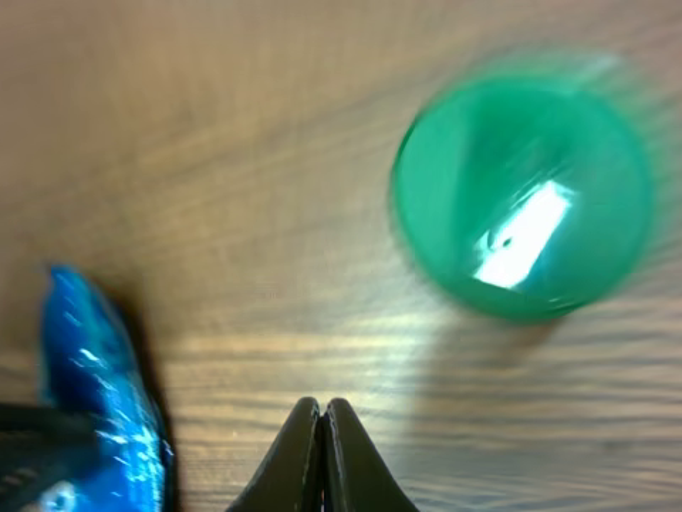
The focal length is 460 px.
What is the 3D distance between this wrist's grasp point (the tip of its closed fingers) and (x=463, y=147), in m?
0.078

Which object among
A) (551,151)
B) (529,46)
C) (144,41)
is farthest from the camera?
(144,41)

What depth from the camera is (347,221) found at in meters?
0.216

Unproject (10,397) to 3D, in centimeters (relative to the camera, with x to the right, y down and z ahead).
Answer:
(-19.1, 8.2, 25.6)

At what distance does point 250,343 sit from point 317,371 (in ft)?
0.118

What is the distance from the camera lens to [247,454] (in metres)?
0.213

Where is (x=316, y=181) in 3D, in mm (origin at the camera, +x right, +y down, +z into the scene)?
(-12, -36, 223)

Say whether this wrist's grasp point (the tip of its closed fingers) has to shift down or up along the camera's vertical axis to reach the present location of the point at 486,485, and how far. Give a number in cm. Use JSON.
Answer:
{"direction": "down", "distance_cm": 5.7}

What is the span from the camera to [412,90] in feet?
0.711

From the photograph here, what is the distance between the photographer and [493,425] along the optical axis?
18.8 centimetres

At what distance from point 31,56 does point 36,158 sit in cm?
7.3

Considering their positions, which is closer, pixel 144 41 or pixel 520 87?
pixel 520 87

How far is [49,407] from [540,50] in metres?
0.260

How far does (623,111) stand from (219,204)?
0.610 ft

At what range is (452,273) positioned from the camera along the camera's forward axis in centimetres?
11.8

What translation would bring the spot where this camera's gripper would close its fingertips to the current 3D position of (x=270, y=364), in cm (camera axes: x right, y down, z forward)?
(-2.9, 1.7, 12.1)

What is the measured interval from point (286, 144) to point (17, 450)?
0.172 metres

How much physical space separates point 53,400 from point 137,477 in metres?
0.052

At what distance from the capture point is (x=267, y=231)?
227mm

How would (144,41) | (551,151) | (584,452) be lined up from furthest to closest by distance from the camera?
1. (144,41)
2. (584,452)
3. (551,151)

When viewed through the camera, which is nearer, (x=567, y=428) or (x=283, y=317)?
(x=567, y=428)

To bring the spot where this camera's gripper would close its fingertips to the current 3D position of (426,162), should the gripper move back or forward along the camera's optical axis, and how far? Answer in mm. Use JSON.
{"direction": "forward", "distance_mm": 29}

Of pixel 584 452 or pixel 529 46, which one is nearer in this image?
pixel 584 452

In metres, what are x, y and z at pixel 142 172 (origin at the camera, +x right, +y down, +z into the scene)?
(-0.111, -0.047, 0.252)

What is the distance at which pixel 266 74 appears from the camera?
24.0cm

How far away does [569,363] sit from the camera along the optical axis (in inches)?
7.24

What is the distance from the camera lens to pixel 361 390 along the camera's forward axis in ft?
0.668
